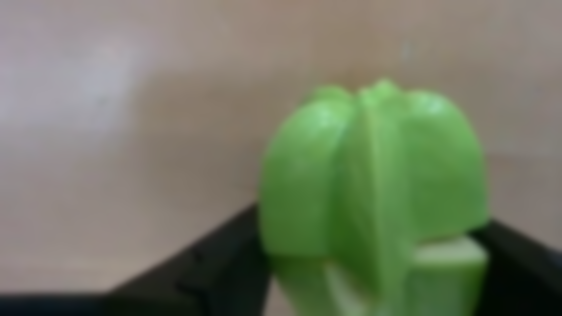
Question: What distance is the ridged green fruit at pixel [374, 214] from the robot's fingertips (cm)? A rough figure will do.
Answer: About 4 cm.

